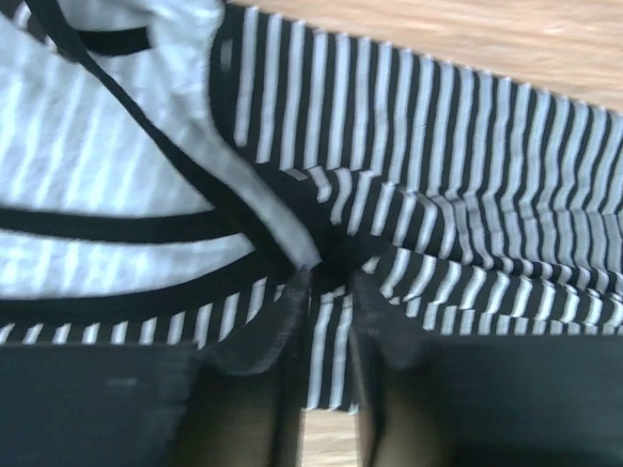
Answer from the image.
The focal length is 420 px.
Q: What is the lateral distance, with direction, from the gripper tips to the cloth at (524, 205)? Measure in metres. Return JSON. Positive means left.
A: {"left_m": -0.091}
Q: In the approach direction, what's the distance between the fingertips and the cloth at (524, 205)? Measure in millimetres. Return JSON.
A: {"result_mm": 55}
